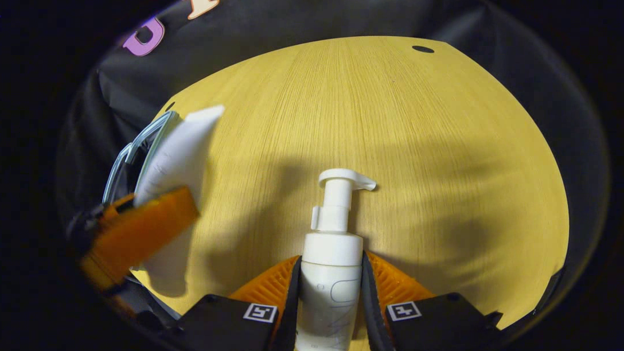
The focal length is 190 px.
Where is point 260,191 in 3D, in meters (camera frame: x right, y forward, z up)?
(-0.056, 0.194, -0.019)

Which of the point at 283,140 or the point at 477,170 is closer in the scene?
the point at 477,170

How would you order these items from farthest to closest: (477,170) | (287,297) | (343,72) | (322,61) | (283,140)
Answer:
1. (322,61)
2. (343,72)
3. (283,140)
4. (477,170)
5. (287,297)

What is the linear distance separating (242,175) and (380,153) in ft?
0.524

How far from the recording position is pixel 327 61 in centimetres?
30.4

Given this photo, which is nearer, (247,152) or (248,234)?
(248,234)

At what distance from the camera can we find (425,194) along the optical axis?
5.49 inches

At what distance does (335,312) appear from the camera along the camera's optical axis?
90 millimetres

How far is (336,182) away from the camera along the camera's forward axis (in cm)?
13.8

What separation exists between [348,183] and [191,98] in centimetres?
60.5

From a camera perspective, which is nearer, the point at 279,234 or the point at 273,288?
the point at 273,288

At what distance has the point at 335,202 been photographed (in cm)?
13.0

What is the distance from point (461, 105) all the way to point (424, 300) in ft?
0.851

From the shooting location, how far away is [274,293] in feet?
0.278

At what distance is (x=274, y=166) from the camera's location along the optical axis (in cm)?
20.5

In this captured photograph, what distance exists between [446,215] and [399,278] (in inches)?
3.07

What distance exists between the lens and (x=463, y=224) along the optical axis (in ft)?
0.377

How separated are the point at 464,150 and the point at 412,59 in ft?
0.835

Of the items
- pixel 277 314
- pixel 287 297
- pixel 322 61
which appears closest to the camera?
pixel 277 314

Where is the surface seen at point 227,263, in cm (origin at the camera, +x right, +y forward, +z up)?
(-9.5, 16.6, -10.6)

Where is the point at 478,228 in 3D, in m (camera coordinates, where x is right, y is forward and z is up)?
(0.146, 0.107, -0.052)

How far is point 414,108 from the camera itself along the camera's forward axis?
18.8 centimetres

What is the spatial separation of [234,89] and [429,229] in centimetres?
45.8
